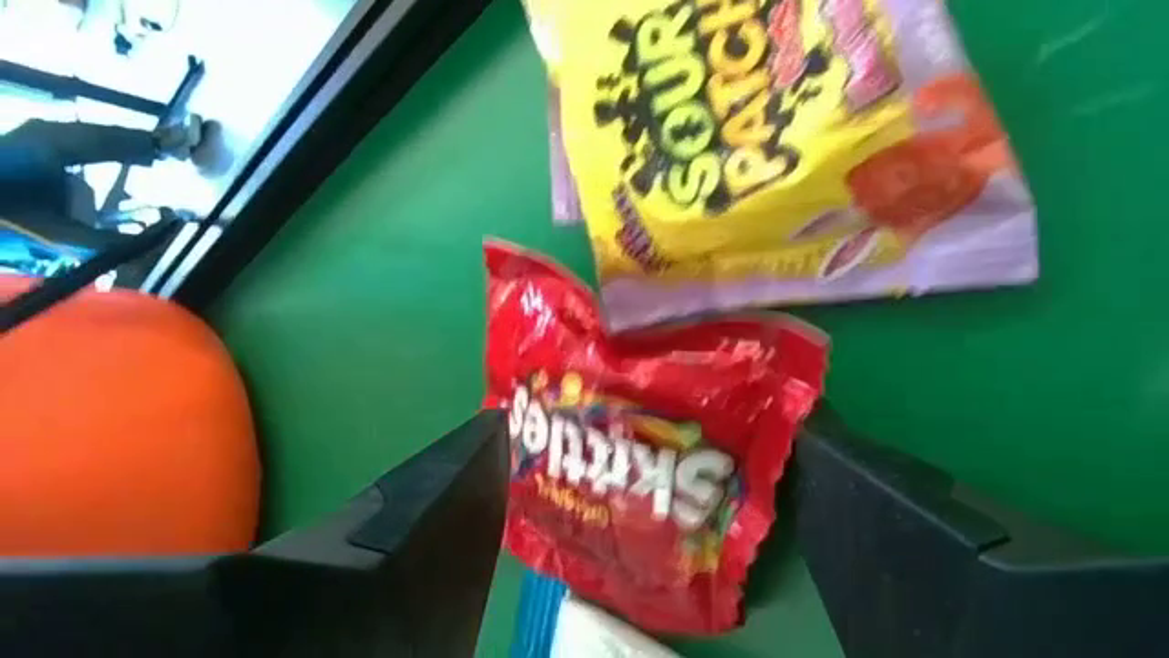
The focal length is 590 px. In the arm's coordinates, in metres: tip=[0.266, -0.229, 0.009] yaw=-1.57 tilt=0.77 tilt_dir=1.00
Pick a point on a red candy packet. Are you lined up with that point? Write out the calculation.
Red candy packet: at (640, 457)
Spot straight below the gripper: (654, 429)
Error right in the image ~ -0.003 m
Error up in the image ~ -0.005 m
Image right, in the arm's axes = (cos(yaw), sin(yaw)) = (cos(-1.57), sin(-1.57)) = (0.001, -1.000)
Image up, in the arm's axes = (-sin(yaw), cos(yaw)) = (1.000, 0.001)
Move = error right * image right + error up * image up = -0.003 * (0.001, -1.000) + (-0.005) * (1.000, 0.001) = (-0.005, 0.003) m
New position = tip + move = (0.266, -0.229) + (-0.005, 0.003) = (0.261, -0.226) m
Length of the move = sqrt((-0.005)**2 + 0.003**2) = 0.006 m
Lined up (within 0.02 m)? 0.006 < 0.02, so yes
